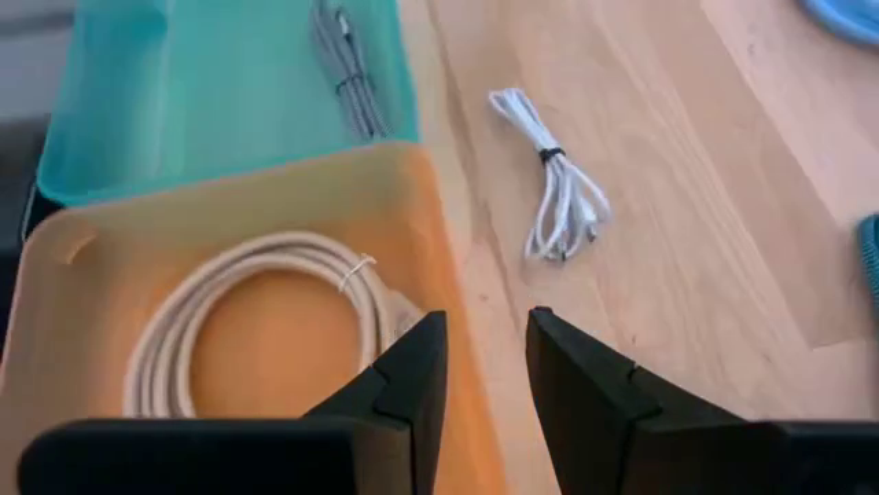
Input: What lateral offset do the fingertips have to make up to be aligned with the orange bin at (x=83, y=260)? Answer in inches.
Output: left 7.9
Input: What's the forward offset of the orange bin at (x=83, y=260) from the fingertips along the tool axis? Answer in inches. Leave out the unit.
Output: 4.7
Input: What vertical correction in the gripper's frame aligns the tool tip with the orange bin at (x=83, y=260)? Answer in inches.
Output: down 1.2
